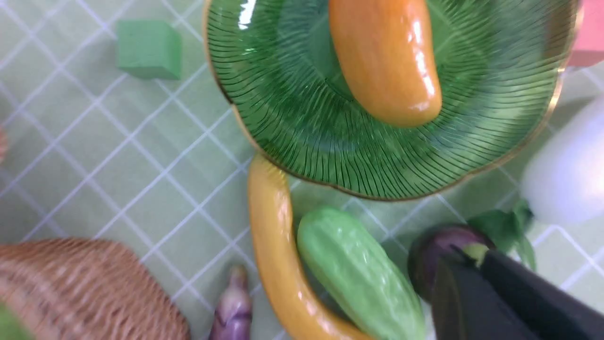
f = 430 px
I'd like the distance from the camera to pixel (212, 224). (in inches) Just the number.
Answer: 13.3
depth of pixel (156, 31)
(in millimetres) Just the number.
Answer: 303
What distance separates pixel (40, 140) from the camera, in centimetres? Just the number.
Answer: 35.1
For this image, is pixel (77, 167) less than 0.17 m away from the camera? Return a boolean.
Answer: False
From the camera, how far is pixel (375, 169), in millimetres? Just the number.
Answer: 299
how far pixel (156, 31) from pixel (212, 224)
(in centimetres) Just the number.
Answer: 14.8
